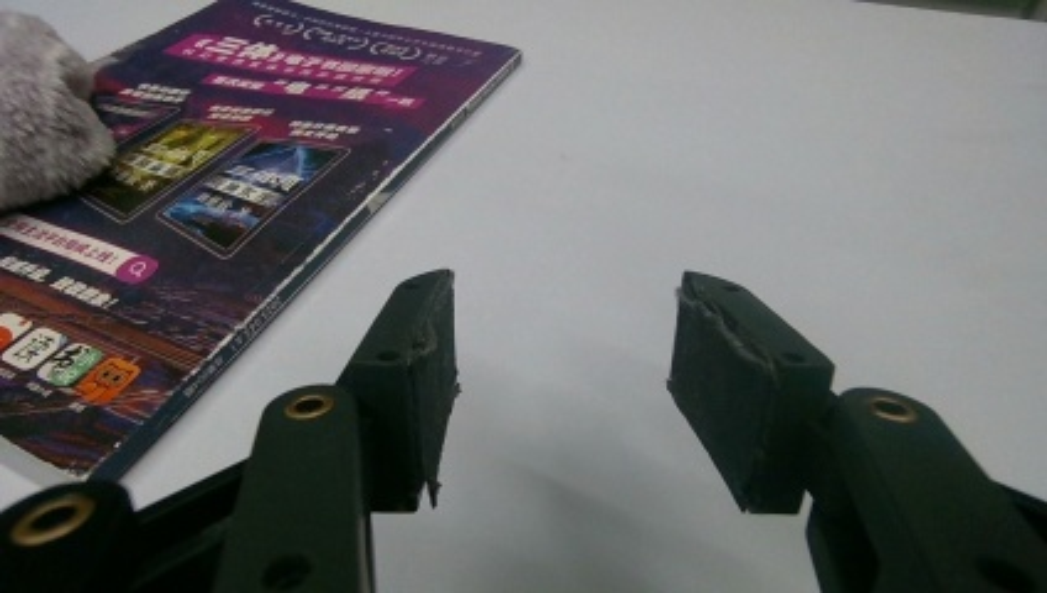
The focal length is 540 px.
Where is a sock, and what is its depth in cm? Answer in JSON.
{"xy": [43, 112], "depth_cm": 18.3}
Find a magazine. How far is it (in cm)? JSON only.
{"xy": [270, 149], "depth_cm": 22.0}
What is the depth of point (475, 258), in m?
0.185
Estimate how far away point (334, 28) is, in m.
0.303
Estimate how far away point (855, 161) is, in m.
0.226
